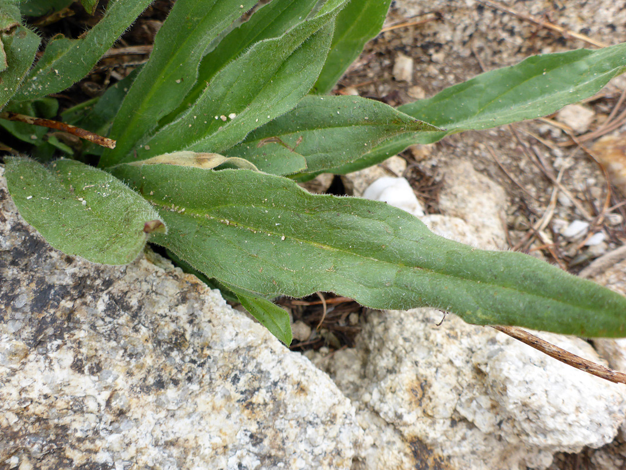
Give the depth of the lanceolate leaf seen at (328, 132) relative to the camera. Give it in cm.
Roughly 11.5 centimetres

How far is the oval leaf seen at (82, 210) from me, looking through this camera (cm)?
Roughly 10.0 centimetres

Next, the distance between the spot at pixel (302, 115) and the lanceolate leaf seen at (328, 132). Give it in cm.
Roughly 0.8 centimetres

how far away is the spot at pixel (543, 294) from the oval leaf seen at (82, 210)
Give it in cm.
Roughly 8.9 centimetres

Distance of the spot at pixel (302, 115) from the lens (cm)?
Roughly 11.6 centimetres

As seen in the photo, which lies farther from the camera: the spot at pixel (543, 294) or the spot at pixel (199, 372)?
The spot at pixel (199, 372)

